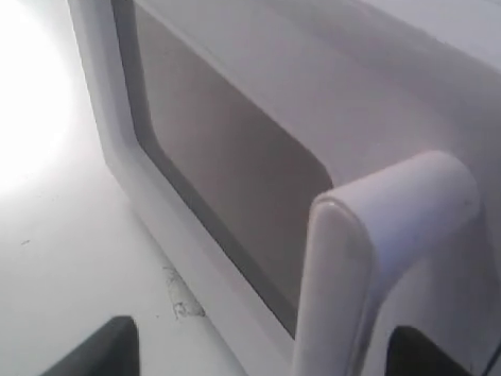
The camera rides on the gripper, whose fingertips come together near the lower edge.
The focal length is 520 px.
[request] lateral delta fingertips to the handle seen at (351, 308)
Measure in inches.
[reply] right by 0.6
